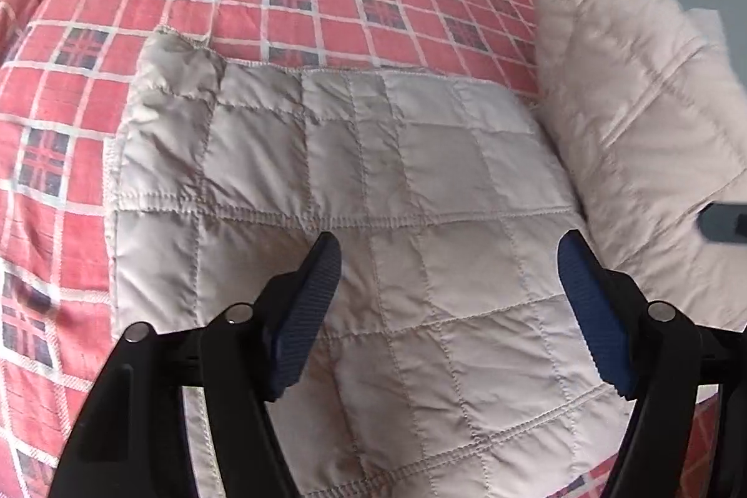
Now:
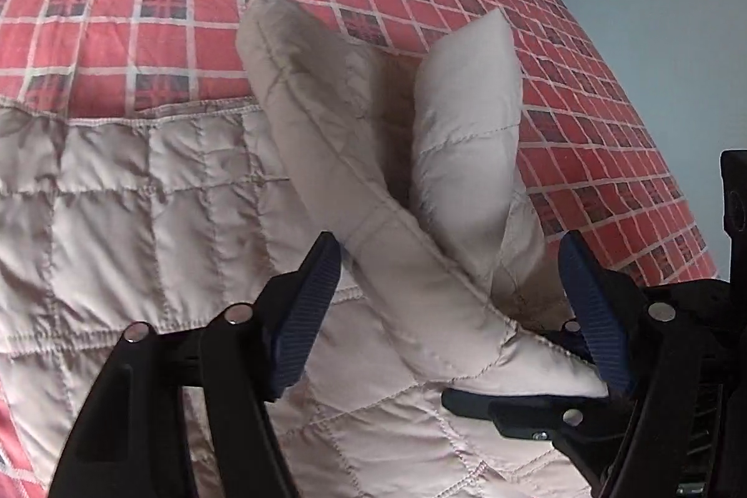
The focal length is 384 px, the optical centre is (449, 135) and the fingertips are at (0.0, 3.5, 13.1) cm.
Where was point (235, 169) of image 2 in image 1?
[379, 111]
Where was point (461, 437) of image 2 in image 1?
[564, 361]
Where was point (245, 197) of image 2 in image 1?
[388, 132]
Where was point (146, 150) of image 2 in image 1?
[299, 88]
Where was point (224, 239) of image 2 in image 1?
[369, 158]
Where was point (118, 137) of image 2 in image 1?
[276, 75]
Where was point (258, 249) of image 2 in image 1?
[397, 170]
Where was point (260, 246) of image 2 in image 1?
[399, 169]
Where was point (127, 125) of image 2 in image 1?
[280, 69]
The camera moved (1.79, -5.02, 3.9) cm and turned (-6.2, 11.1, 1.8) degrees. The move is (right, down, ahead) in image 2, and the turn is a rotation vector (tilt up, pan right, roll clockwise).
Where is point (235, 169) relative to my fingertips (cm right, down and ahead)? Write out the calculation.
Match in image 1: (379, 111)
Lens distortion: significant, but it mostly cancels in the depth
Without the rotation = (379, 111) rotated by (6.2, -11.1, -1.8) degrees = (295, 70)
Disparity in y = 70 − 169 = -99 px
Pixels from centre = 70 − 135 = -65 px
Depth = (focal length × move down − pixels from centre × move ahead) ÷ disparity = (384 × (-5.02) − (-65) × 3.9) ÷ (-99) = (-1927.68 − (-253.5)) ÷ (-99) = -1674.18 ÷ (-99) = 16.9 cm
Right of the camera ≈ -10.6 cm
Down from the camera ≈ 1.7 cm
Offset = (right, down, depth) − fingertips = (-10.6, 1.7, 16.9) − (0.0, 3.5, 13.1) = (-10.6, -1.8, 3.8) cm
Between the fingers? no
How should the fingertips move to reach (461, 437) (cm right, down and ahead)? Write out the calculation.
Match in image 1: (564, 361)
Lens distortion: too large to triangulate
Depth ≈ 13.9 cm
Right of the camera ≈ 0.6 cm
Down from the camera ≈ 14.1 cm
Offset = (right, down, depth) − fingertips = (0.6, 14.1, 13.9) − (0.0, 3.5, 13.1) = (0.6, 10.6, 0.8) cm
Between the fingers? no
